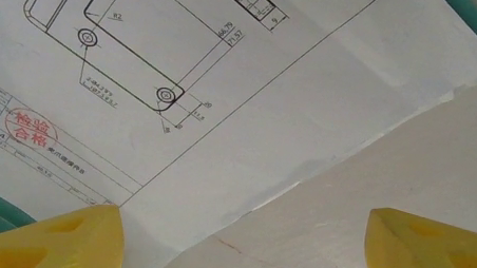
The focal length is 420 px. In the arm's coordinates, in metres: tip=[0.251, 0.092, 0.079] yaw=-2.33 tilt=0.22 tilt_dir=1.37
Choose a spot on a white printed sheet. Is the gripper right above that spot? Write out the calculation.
White printed sheet: pixel (168, 15)
Where the gripper would land: (278, 72)
Gap right in the picture: about -0.038 m
Gap up in the picture: about 0.020 m
Picture right, in the arm's axes = (cos(yaw), sin(yaw)) = (cos(-2.33), sin(-2.33)) = (-0.688, -0.725)
Picture up, in the arm's axes = (-sin(yaw), cos(yaw)) = (0.725, -0.688)
Move = gap right * picture right + gap up * picture up = -0.038 * (-0.688, -0.725) + 0.020 * (0.725, -0.688) = (0.041, 0.014) m
Target = tip + move = (0.251, 0.092) + (0.041, 0.014) = (0.292, 0.106) m
Distance to move = sqrt(0.041^2 + 0.014^2) = 0.043 m
Lined up (within 0.02 m)? 0.043 >= 0.02, so no
